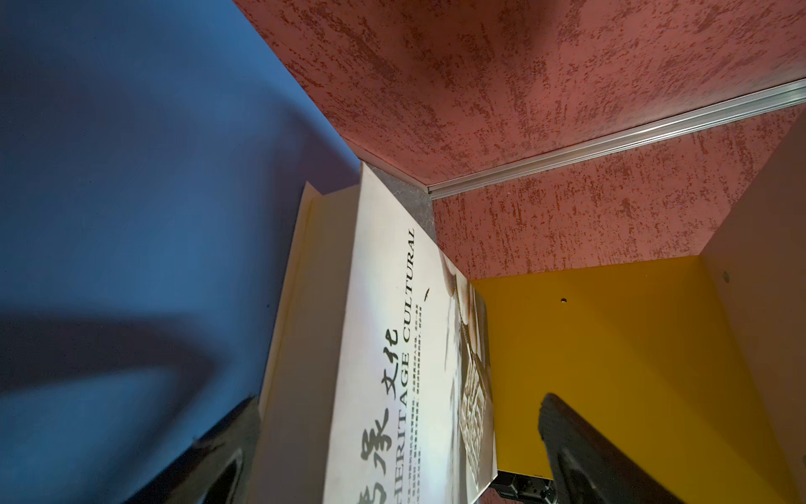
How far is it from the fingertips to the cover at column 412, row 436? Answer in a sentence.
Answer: Distance is 6.7 centimeters.
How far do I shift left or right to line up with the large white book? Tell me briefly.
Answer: Estimate: 0.9 centimeters to the left.
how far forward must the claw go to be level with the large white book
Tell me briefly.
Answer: 2.4 centimeters forward.
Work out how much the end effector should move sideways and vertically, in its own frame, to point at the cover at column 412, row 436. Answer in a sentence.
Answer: Move 0.8 centimeters to the right and 6.0 centimeters down.
